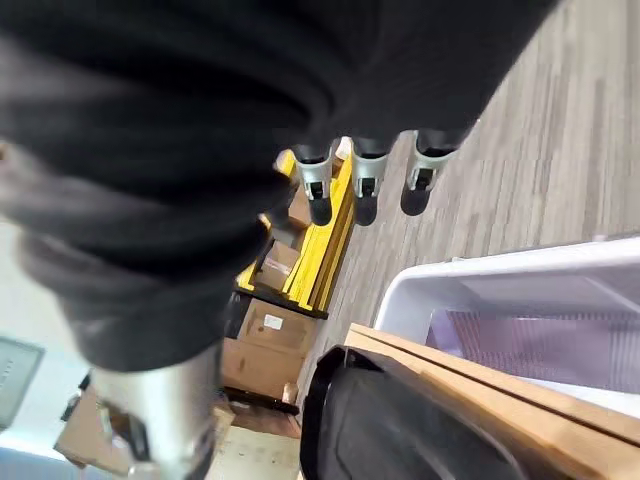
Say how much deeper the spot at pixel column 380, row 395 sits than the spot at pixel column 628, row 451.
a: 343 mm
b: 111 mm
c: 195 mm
b
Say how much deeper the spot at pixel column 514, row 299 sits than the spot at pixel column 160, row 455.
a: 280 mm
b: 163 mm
b
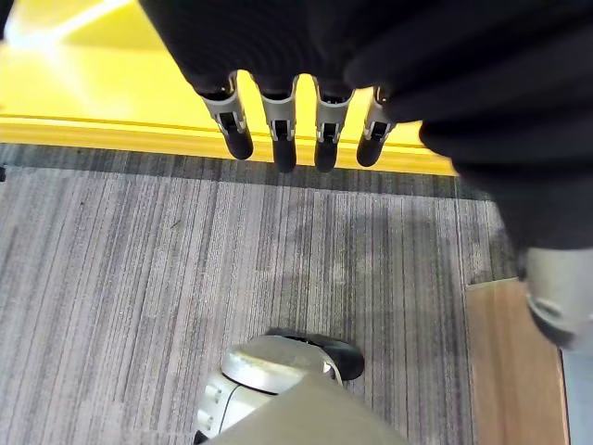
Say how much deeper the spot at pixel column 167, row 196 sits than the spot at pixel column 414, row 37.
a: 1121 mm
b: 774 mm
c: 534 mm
c
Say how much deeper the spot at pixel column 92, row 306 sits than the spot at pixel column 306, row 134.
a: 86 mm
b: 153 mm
b
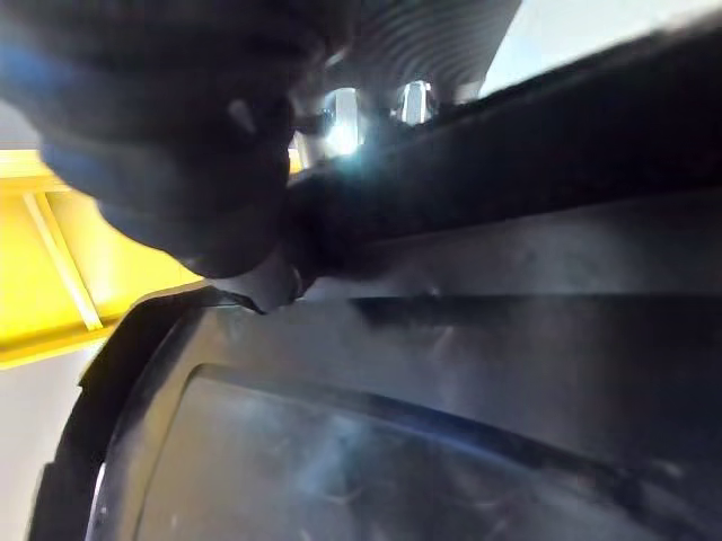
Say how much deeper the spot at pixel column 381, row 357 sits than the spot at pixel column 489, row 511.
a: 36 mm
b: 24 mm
b
